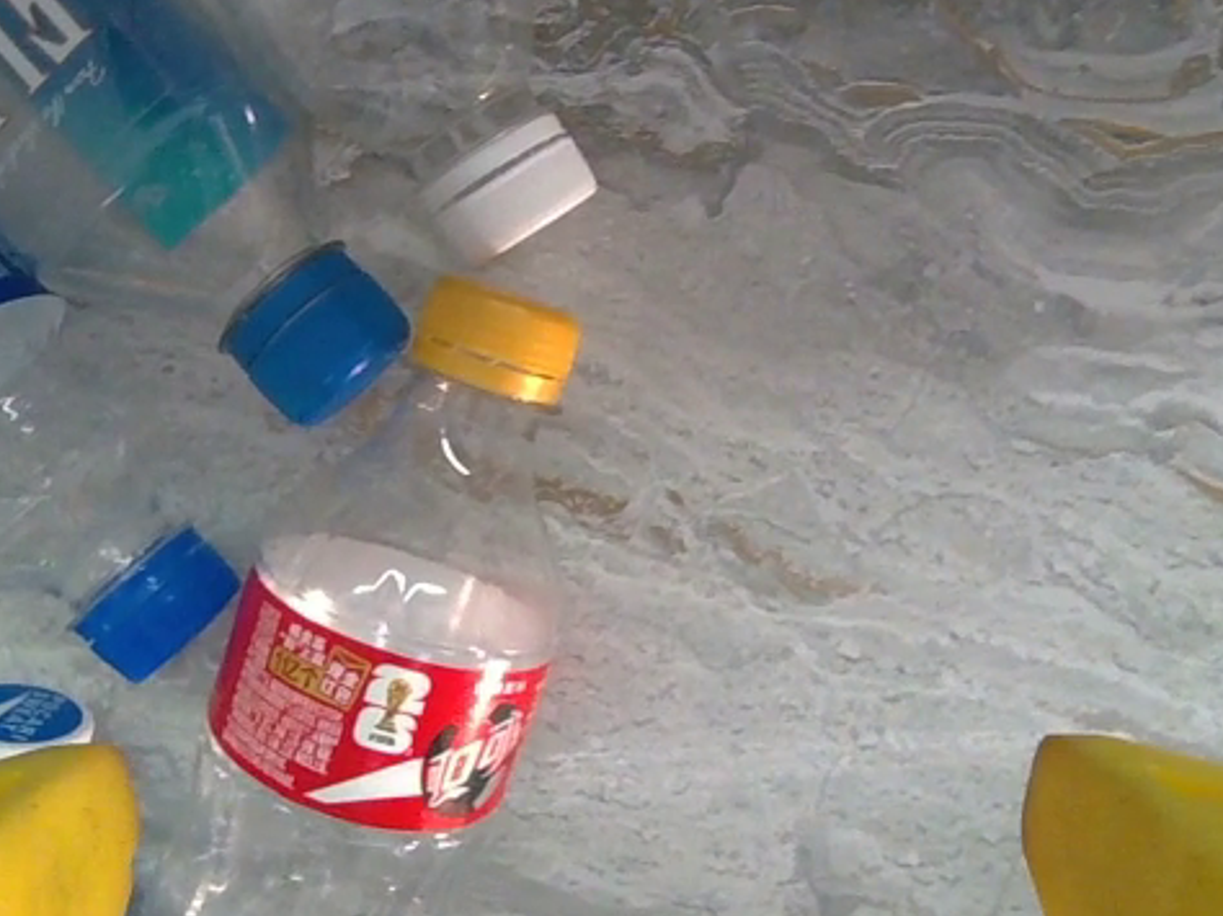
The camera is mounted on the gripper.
**Question:** Which half of the frame is the worse place to drop a tool that must not touch the bottle at (383, 672), right or left?
1. right
2. left
**Answer:** 2

**Question:** Would a gripper entering from the left border of the photo reach the bottle at (383, 672) sooner than one entering from the right border?
1. yes
2. no
**Answer:** 1

